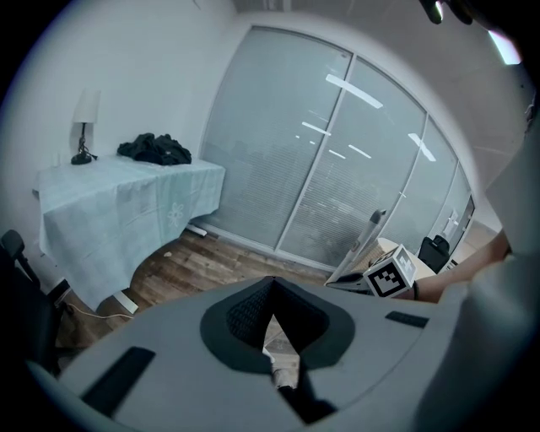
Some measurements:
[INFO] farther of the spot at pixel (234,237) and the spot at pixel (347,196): the spot at pixel (234,237)
